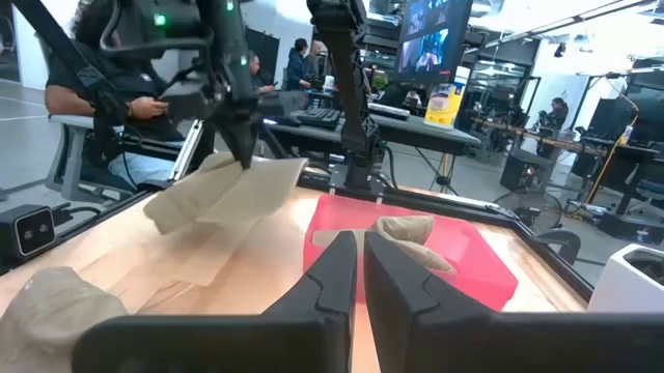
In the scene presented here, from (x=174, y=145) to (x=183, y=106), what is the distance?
0.49 meters

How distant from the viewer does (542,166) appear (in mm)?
4140

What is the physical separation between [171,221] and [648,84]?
4908 mm

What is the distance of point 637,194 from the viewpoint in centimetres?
356.8

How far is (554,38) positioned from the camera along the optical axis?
14.548 feet

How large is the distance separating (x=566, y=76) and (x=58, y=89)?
537.3cm

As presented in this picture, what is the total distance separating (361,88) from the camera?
643 mm

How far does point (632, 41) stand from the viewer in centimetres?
399.8

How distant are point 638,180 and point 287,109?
15.091 feet

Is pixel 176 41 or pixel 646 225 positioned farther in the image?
pixel 646 225

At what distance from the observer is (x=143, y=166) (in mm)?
782

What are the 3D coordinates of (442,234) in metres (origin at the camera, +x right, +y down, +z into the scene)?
(0.182, 0.075, 0.542)

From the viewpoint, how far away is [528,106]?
4.69m

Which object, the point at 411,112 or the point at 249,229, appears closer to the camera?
the point at 249,229

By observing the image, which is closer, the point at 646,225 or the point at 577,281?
the point at 577,281

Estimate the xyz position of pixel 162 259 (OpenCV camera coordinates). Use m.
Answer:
(-0.209, 0.089, 0.416)

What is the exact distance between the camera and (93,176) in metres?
1.47

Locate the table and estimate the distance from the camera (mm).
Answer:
[280,264], 455 mm
